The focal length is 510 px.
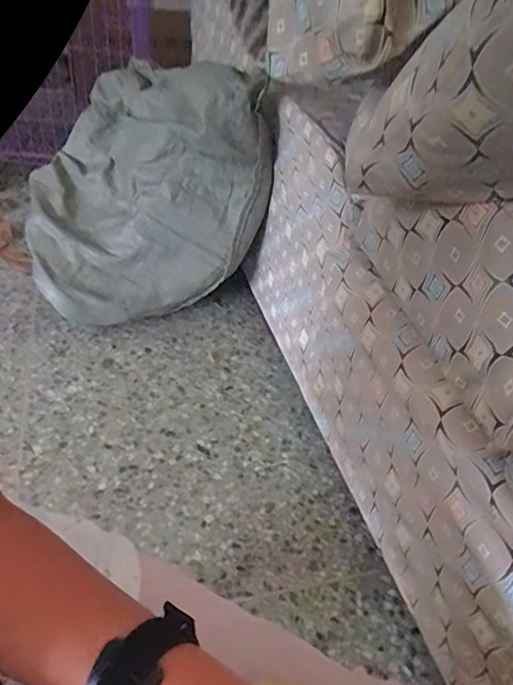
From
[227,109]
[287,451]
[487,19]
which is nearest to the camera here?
[487,19]

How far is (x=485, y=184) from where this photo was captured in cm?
49.3

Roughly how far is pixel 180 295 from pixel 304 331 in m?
0.344

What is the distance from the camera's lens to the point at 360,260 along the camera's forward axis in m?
0.815

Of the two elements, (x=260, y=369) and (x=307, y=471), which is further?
(x=260, y=369)

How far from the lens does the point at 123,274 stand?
3.833ft

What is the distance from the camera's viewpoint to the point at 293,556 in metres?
0.878

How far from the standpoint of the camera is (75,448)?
3.234ft

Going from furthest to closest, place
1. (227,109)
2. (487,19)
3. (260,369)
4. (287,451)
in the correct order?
(260,369) → (287,451) → (227,109) → (487,19)

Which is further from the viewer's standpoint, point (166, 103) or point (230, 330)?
point (230, 330)

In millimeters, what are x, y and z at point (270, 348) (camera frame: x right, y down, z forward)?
(34, 14, 1249)

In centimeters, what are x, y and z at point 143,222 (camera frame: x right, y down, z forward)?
(-25.2, -26.7, 114.1)

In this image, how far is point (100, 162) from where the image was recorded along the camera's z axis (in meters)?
1.204

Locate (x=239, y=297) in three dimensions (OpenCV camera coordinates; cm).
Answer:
(-4.4, -11.8, 134.5)

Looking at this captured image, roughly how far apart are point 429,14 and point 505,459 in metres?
0.470

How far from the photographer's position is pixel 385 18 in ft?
1.836

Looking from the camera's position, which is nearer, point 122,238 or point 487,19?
point 487,19

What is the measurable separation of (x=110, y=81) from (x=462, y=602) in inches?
49.39

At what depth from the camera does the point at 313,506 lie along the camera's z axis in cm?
95.6

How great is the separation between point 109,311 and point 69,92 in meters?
0.805

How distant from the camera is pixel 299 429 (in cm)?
109.4

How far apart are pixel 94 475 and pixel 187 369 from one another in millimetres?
334

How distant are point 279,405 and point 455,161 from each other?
2.383ft
